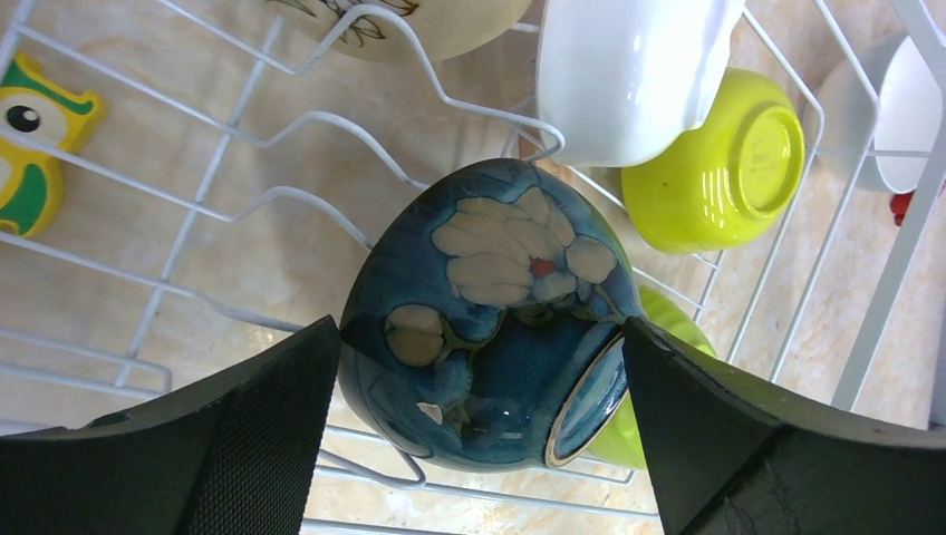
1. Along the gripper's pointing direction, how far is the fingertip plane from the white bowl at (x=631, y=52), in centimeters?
approximately 7.5 centimeters
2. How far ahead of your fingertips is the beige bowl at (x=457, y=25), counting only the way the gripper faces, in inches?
approximately 2.8 inches
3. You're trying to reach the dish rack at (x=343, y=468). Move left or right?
left
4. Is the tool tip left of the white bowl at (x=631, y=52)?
yes
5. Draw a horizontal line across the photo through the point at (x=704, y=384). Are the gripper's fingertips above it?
yes
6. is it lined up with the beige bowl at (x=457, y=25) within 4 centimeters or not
no
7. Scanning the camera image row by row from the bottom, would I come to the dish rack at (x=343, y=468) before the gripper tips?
yes
